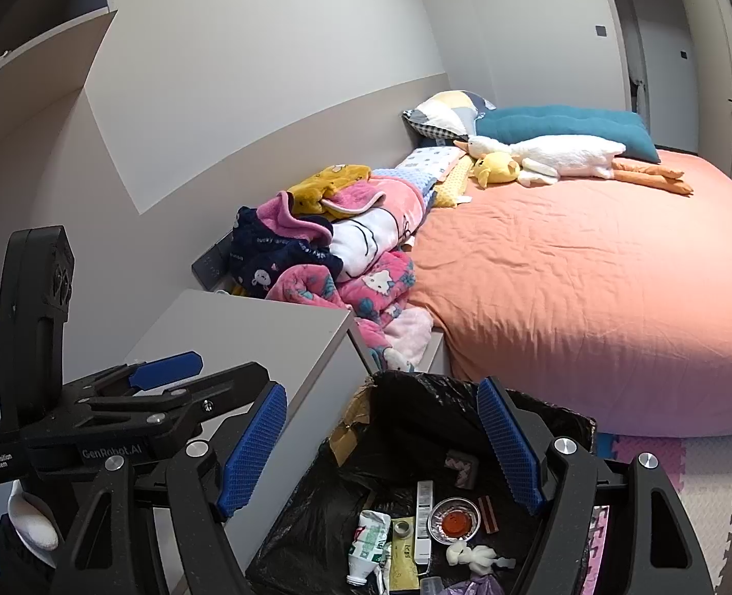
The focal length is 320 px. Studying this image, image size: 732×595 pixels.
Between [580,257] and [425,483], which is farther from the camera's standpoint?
[580,257]

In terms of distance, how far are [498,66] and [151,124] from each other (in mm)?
2530

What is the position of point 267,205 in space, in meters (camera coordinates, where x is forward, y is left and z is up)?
(0.666, 0.223, 0.205)

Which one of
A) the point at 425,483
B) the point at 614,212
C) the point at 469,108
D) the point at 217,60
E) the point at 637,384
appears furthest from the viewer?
the point at 469,108

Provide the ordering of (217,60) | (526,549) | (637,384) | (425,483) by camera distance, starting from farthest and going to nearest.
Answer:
(217,60) → (637,384) → (425,483) → (526,549)

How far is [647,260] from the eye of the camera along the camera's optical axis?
2.031ft

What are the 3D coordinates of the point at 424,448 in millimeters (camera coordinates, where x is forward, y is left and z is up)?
(477, -95, -251)

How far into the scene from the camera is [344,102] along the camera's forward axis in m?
1.11

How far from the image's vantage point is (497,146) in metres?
1.25

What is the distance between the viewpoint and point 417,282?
0.85m

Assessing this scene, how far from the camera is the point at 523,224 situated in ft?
3.04

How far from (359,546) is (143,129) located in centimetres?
93.2

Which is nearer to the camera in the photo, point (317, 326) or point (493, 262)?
point (317, 326)

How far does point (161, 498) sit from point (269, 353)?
34.9cm

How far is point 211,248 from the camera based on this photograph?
2.387ft

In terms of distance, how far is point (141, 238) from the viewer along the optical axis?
56.6cm

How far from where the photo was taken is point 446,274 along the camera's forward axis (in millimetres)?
848

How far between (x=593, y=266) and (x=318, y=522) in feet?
2.83

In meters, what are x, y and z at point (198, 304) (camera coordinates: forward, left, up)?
(0.594, 0.350, -0.013)

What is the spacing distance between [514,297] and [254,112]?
2.907 ft

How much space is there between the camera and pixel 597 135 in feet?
3.51

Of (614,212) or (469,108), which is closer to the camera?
(614,212)

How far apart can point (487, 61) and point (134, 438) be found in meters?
2.87
